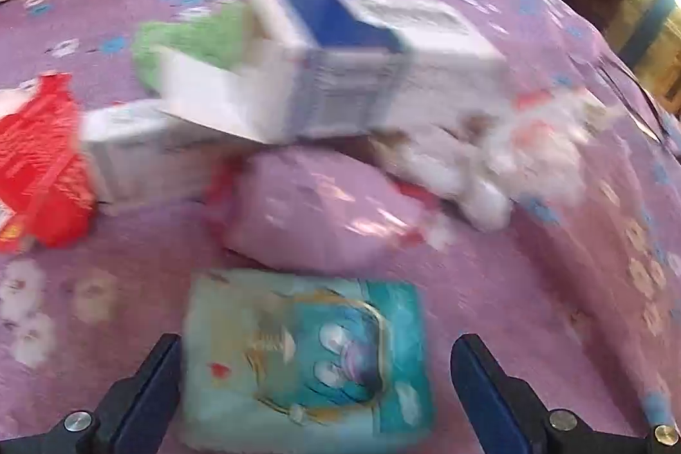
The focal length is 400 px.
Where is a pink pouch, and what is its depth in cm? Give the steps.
Position in the image: (318, 210)
Edges: (334, 274), (347, 155)
Size in the image = sqrt((347 - 334)**2 + (274 - 155)**2) = 120 px
Actual size ~ 4.1 cm
Distance = focal length * actual size / size in the image = 400 * 4.1 / 120 = 13.7 cm
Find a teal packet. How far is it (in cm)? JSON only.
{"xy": [309, 371], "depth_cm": 11.4}
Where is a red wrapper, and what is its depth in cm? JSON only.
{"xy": [16, 172], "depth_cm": 13.8}
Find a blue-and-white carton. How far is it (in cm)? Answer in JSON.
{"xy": [357, 69], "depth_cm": 10.3}
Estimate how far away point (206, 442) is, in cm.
10.0
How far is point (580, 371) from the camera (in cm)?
14.8
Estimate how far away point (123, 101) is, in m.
0.190
